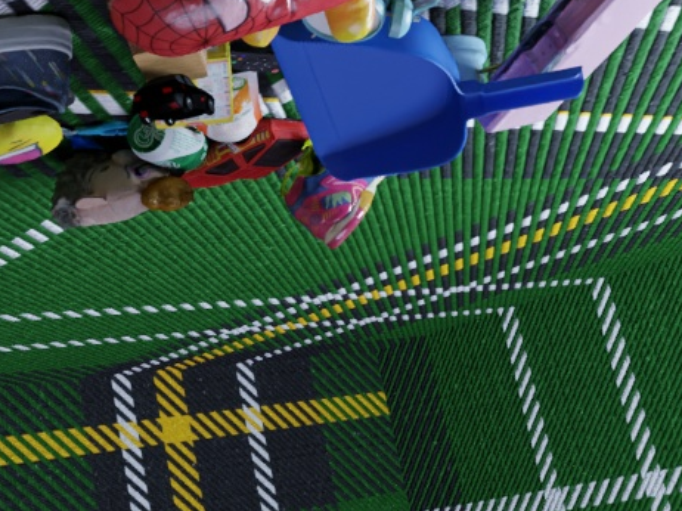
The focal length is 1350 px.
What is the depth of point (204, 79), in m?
1.210
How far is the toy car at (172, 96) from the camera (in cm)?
107.8
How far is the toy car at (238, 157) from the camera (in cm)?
147.9
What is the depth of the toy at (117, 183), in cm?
142.2
